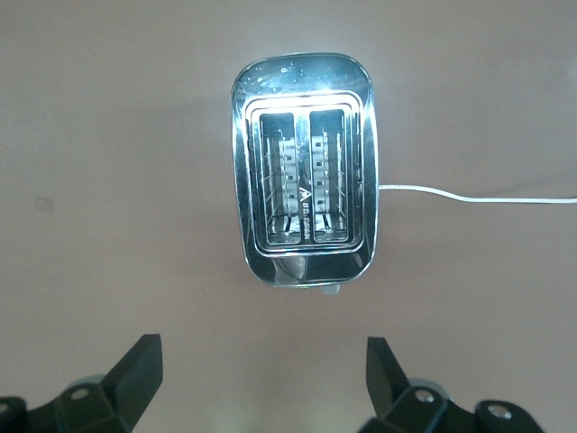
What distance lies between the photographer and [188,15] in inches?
20.17

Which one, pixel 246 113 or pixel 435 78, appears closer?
pixel 246 113

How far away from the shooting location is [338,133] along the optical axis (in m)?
0.39

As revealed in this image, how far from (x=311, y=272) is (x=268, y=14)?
0.38 metres

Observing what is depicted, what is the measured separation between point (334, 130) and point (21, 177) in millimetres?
521

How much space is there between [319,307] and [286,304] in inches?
2.25

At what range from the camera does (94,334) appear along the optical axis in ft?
2.02

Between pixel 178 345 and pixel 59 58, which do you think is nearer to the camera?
pixel 59 58

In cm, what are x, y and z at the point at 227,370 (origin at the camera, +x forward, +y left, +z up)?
(62.3, 11.3, -27.3)

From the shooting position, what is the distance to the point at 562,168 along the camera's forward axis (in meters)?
0.54

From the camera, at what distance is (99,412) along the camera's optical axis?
3.93 inches

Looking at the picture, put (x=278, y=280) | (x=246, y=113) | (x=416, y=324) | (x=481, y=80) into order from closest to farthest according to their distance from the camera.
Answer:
(x=246, y=113) → (x=278, y=280) → (x=481, y=80) → (x=416, y=324)

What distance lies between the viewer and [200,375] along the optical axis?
24.65 inches

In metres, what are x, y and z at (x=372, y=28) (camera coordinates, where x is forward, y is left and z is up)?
(0.509, -0.120, 0.278)

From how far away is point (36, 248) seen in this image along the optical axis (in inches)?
23.09

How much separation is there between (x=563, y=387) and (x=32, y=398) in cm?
96.3

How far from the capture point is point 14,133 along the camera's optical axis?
55.1 centimetres

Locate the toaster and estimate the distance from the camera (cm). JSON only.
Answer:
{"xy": [302, 195], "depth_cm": 37.7}
